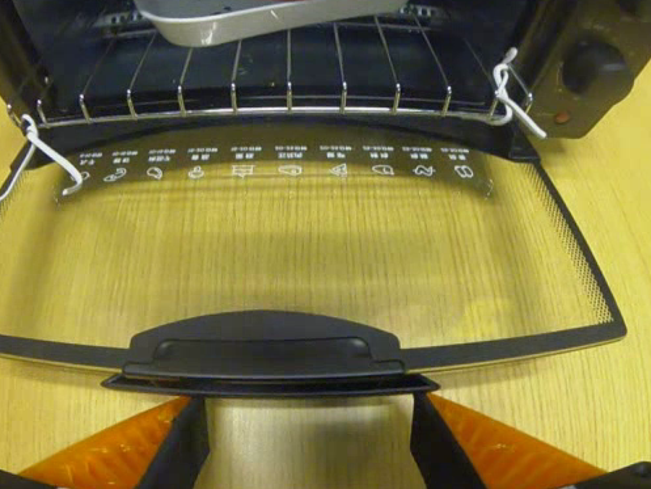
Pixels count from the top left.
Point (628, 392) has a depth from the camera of 0.156m.
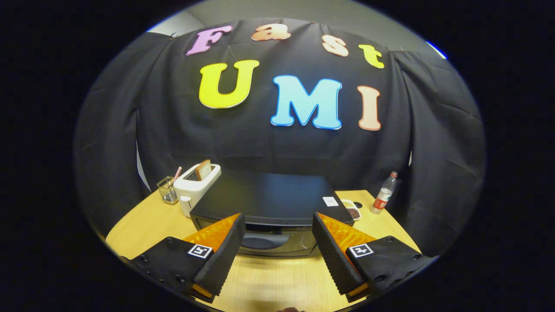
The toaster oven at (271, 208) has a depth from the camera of 0.268m.
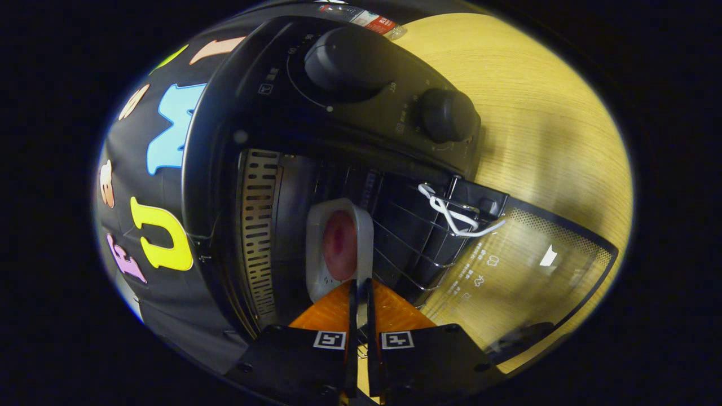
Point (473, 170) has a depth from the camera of 0.140m.
